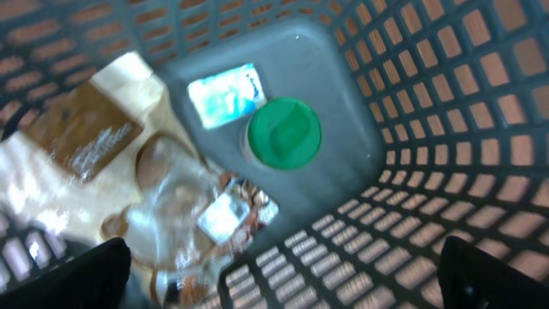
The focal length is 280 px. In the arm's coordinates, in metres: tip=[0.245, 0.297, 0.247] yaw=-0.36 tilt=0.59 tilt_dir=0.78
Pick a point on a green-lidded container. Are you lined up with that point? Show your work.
Green-lidded container: pixel (283, 134)
Going straight down, the gripper lands at: (221, 202)
Gap right in the image ≈ 0.048 m
Gap up in the image ≈ 0.064 m
Image right, in the arm's axes = (cos(yaw), sin(yaw)) = (cos(-0.36), sin(-0.36)) = (0.936, -0.352)
Image up, in the arm's axes = (-sin(yaw), cos(yaw)) = (0.352, 0.936)
Move = gap right · image right + gap up · image up = 0.048 · (0.936, -0.352) + 0.064 · (0.352, 0.936) = (0.067, 0.043) m
New position = tip + move = (0.245, 0.297) + (0.067, 0.043) = (0.312, 0.340) m
Distance to move = √(0.067² + 0.043²) = 0.080 m
Lined up (within 0.02 m)? 0.080 ≥ 0.02, so no
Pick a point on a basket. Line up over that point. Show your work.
Basket: pixel (444, 58)
Going straight down, the gripper lands at: (221, 202)
Gap right in the image ≈ 0.176 m
Gap up in the image ≈ 0.130 m
Image right, in the arm's axes = (cos(yaw), sin(yaw)) = (cos(-0.36), sin(-0.36)) = (0.936, -0.352)
Image up, in the arm's axes = (-sin(yaw), cos(yaw)) = (0.352, 0.936)
Move = gap right · image right + gap up · image up = 0.176 · (0.936, -0.352) + 0.130 · (0.352, 0.936) = (0.210, 0.060) m
New position = tip + move = (0.245, 0.297) + (0.210, 0.060) = (0.455, 0.357) m
Distance to move = √(0.210² + 0.060²) = 0.218 m
Lined up to begin with (within 0.02 m)? 0.218 ≥ 0.02, so no
